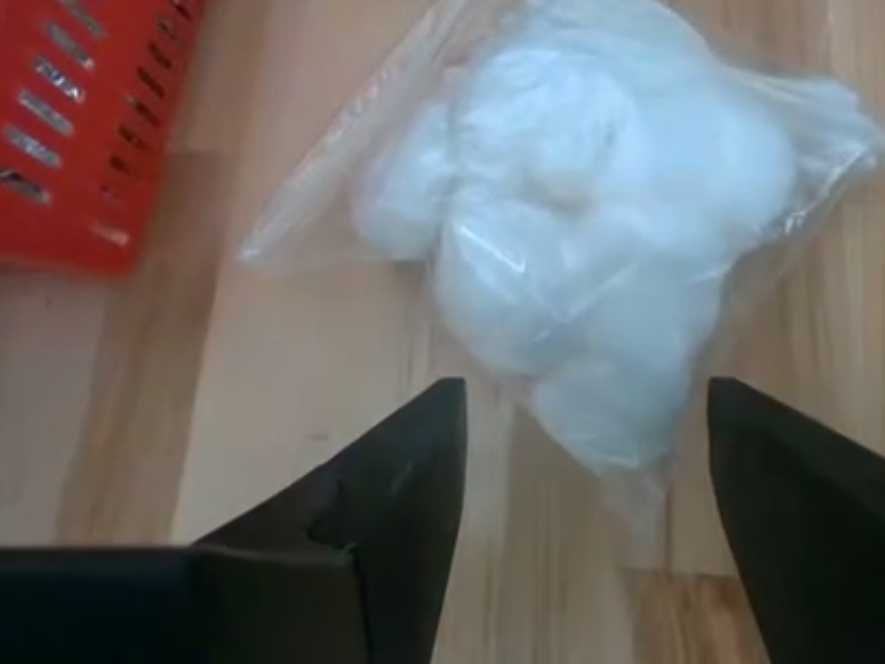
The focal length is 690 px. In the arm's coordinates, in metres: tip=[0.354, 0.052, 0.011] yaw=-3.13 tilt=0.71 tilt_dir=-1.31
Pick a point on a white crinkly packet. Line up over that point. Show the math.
White crinkly packet: at (583, 303)
Going straight down, the gripper lands at: (598, 407)
Error right in the image ≈ -0.001 m
Error up in the image ≈ 0.016 m
Image right, in the arm's axes = (cos(yaw), sin(yaw)) = (cos(-3.13), sin(-3.13)) = (-1.000, -0.012)
Image up, in the arm's axes = (-sin(yaw), cos(yaw)) = (0.012, -1.000)
Move = error right × image right + error up × image up = -0.001 × (-1.000, -0.012) + 0.016 × (0.012, -1.000) = (0.001, -0.016) m
Goal = tip + move = (0.354, 0.052) + (0.001, -0.016) = (0.355, 0.036) m
Length of the move = √(0.001² + (-0.016)²) = 0.016 m
Lined up before the move (within 0.02 m)? 0.016 < 0.02, so yes
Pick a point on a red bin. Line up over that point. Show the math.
Red bin: at (52, 92)
Going straight down, the gripper lands at: (598, 407)
Error right in the image ≈ -0.094 m
Error up in the image ≈ 0.057 m
Image right, in the arm's axes = (cos(yaw), sin(yaw)) = (cos(-3.13), sin(-3.13)) = (-1.000, -0.012)
Image up, in the arm's axes = (-sin(yaw), cos(yaw)) = (0.012, -1.000)
Move = error right × image right + error up × image up = -0.094 × (-1.000, -0.012) + 0.057 × (0.012, -1.000) = (0.095, -0.056) m
Goal = tip + move = (0.354, 0.052) + (0.095, -0.056) = (0.449, -0.004) m
Length of the move = √(0.095² + (-0.056)²) = 0.110 m
Lined up before the move (within 0.02 m)? 0.110 ≥ 0.02, so no
